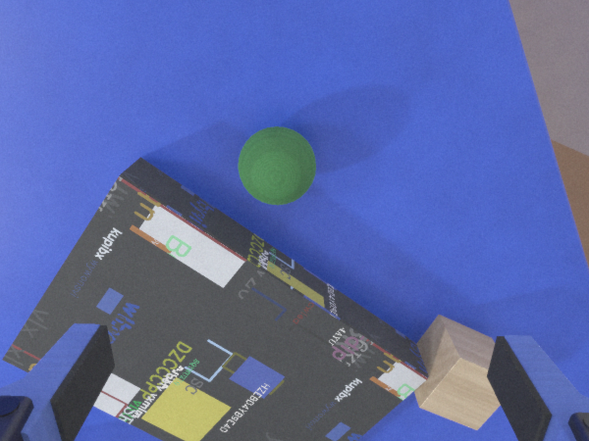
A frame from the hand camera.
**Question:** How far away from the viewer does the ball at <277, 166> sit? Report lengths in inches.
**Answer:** 8.9

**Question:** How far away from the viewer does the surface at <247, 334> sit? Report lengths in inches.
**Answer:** 10.9

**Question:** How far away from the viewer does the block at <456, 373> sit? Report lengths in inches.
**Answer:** 10.8

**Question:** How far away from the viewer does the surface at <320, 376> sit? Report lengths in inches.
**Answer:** 11.4

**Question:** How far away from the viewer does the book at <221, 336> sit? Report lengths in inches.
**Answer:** 10.9

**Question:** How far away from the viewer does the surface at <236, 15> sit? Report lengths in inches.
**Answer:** 9.4

